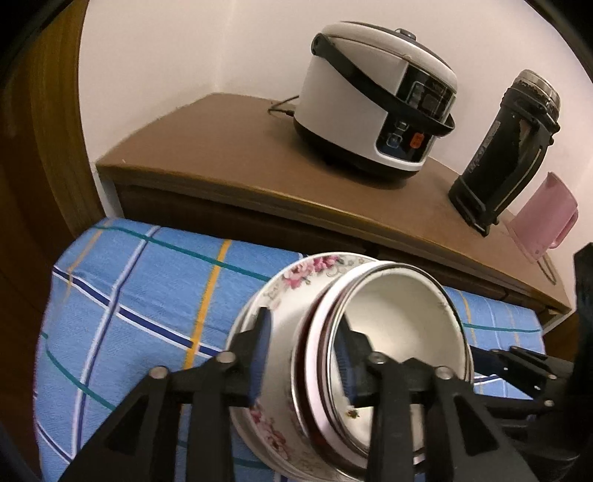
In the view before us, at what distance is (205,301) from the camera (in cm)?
17.3

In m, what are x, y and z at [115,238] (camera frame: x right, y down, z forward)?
(-0.190, -0.018, 0.179)

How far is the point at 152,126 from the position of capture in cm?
26.1

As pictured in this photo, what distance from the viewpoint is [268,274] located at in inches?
8.15

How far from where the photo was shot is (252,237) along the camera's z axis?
259 mm

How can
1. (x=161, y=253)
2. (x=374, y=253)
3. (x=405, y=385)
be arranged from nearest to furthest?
(x=405, y=385) < (x=161, y=253) < (x=374, y=253)

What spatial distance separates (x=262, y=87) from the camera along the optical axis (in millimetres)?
443

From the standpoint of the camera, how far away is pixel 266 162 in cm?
25.0

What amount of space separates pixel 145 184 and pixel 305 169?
0.628ft

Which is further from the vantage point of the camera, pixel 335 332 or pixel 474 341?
pixel 474 341

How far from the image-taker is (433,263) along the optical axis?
0.27 metres

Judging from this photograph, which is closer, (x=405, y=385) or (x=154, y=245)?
(x=405, y=385)

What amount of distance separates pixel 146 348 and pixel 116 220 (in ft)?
0.55

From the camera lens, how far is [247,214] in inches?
9.44

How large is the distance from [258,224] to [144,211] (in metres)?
0.16

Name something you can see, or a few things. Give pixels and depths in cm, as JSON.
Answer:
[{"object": "floral bowl", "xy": [296, 278], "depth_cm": 17.0}, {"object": "blue checked cloth", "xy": [147, 290], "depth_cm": 16.1}, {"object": "white bowl", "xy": [403, 314], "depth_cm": 14.0}, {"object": "cabinet", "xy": [222, 156], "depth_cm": 24.0}, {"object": "rice cooker", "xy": [378, 97], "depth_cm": 18.2}]

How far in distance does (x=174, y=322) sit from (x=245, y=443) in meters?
0.11

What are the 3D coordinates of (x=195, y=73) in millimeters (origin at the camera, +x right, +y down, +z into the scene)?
(-210, -369, 315)
